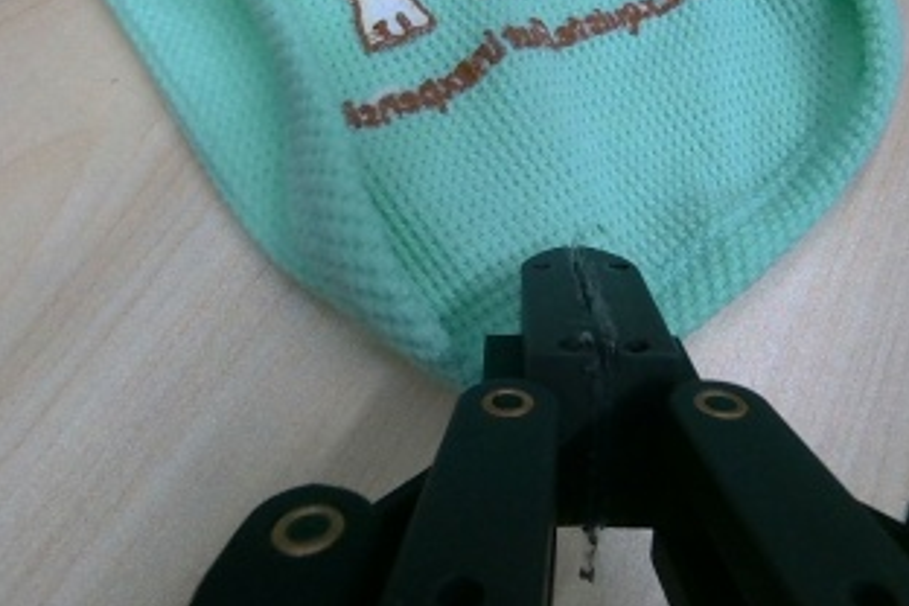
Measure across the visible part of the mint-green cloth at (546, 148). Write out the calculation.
True size ≈ 13.3 cm
Edges: (196, 148), (869, 148)
Size in pixels = 869 - 196 = 673 px
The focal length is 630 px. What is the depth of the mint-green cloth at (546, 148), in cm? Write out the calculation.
Depth = focal length · true size / size in pixels = 630 · 13.3 / 673 = 12.5 cm
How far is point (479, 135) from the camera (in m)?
0.118
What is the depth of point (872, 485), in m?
0.115
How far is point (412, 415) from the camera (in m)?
0.108
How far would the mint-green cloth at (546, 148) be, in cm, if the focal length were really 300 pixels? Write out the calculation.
Depth = focal length · true size / size in pixels = 300 · 13.3 / 673 = 5.9 cm
